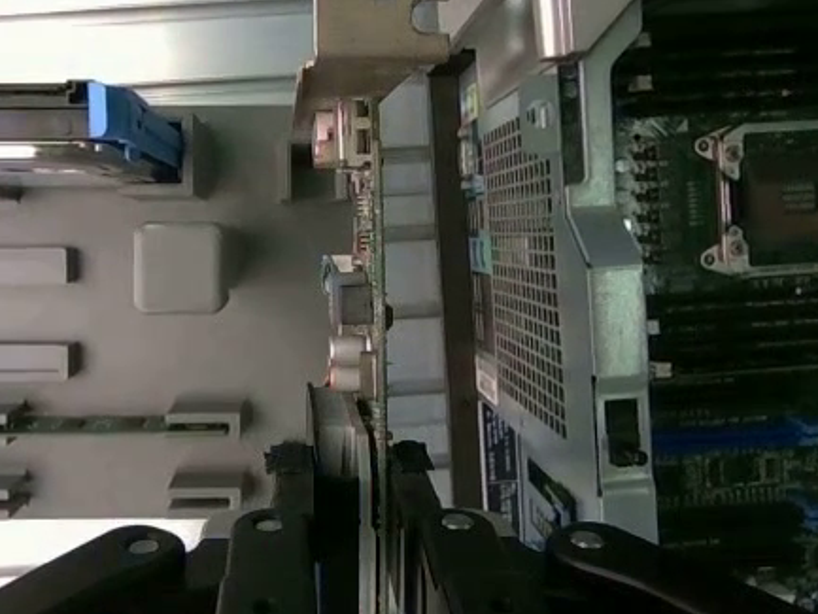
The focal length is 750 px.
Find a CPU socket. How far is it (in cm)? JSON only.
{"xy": [801, 182], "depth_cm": 36.2}
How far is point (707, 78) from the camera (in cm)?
36.0
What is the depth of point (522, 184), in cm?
26.9
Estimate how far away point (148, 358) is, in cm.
37.1
